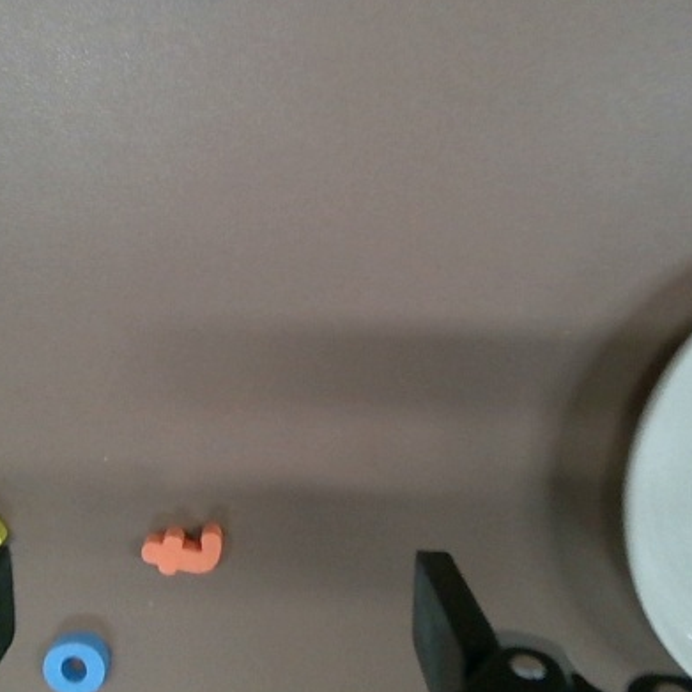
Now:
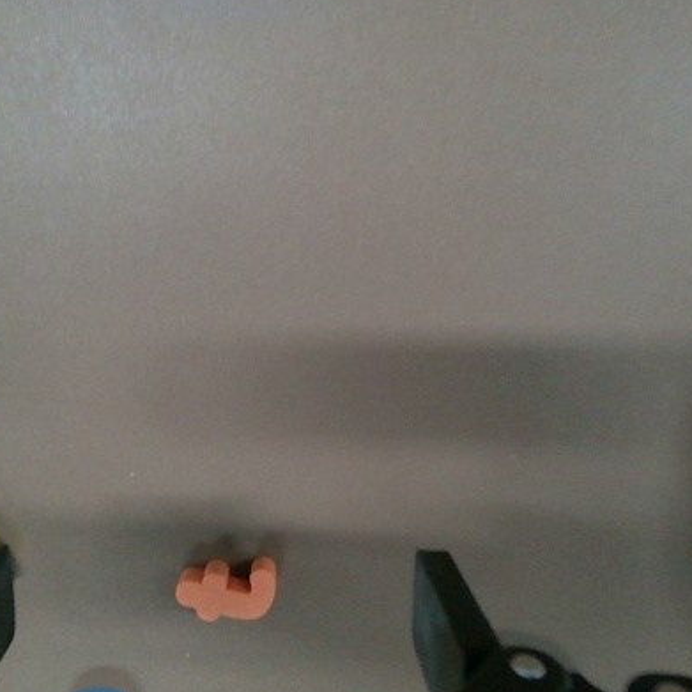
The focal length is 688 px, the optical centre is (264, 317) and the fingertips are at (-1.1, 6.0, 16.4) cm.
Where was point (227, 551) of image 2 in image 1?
[183, 518]
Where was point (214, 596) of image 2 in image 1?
[172, 554]
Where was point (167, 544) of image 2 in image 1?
[135, 511]
